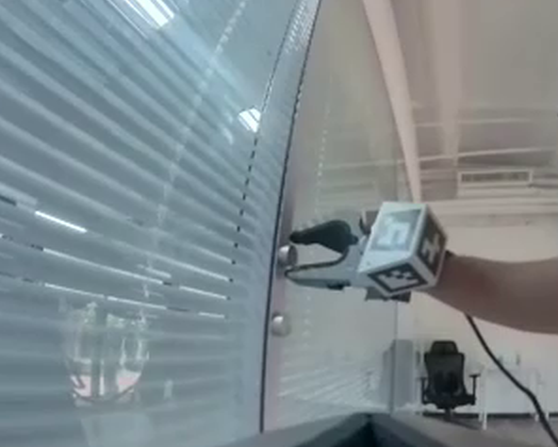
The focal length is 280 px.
(1) For my depth test, please say which of the surface at <229, 381> and the surface at <506, 91> is the farther object. Return JSON.
Solution: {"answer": "surface at <506, 91>"}
(2) Camera-wise, the surface at <491, 76> or the surface at <217, 423>, which is closer? Return JSON.
Solution: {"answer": "surface at <217, 423>"}
(3) Compare the depth of the surface at <196, 251> and the surface at <232, 234>; which is closer to the camera? Return JSON.
Solution: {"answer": "surface at <196, 251>"}
(4) Camera-to-surface at <196, 425> range (inches)? Return JSON.
Solution: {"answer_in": 10.2}
